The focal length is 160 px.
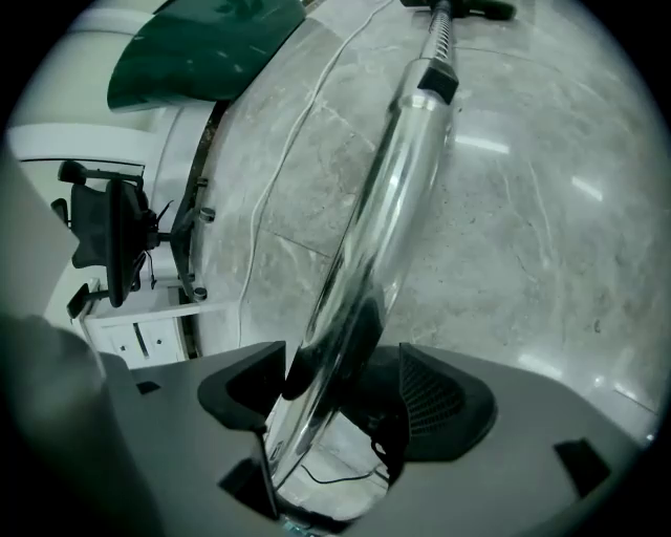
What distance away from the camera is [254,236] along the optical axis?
34.2 centimetres

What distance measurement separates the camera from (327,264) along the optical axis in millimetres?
224

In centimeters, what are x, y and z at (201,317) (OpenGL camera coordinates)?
(-82.9, -29.8, -77.4)

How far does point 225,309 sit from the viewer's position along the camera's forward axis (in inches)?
18.76

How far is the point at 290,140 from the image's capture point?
270mm

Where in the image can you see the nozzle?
(472, 9)

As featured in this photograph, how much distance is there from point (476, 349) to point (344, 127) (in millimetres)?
341

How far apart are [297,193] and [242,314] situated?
34.8cm

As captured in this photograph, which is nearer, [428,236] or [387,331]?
[428,236]

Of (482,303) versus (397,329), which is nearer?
(482,303)

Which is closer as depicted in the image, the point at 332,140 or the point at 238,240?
the point at 332,140

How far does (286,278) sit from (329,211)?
0.140 meters

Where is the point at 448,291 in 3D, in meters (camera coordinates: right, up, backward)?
(0.112, -0.023, -0.140)

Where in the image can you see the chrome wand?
(393,200)

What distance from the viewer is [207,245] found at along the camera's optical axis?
619 mm

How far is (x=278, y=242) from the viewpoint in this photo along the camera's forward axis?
0.288 m

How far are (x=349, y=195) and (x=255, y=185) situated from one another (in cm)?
28.7

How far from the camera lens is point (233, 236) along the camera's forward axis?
0.418 meters

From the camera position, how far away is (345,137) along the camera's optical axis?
201mm
